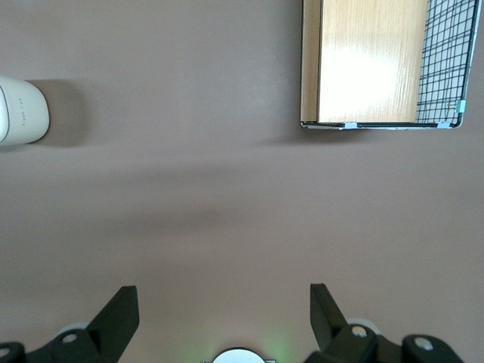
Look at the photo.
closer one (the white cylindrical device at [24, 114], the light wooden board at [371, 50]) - the light wooden board
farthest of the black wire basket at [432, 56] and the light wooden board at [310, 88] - the light wooden board
